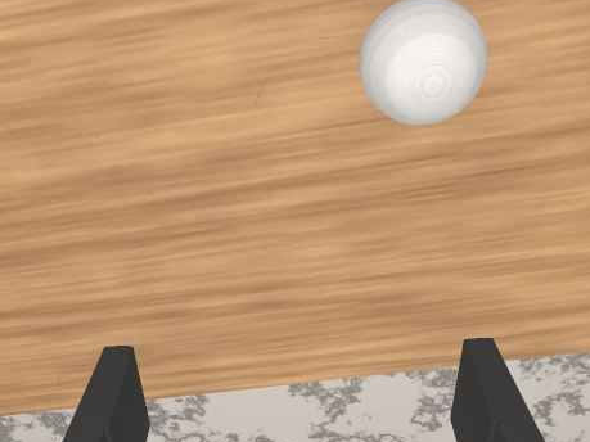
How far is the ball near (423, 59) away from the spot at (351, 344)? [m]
0.168 metres
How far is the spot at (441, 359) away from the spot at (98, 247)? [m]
0.181 metres
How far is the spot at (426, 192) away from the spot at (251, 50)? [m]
0.095 metres
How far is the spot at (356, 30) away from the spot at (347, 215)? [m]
0.081 metres
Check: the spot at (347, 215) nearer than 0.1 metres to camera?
no
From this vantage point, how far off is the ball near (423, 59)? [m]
0.191 metres
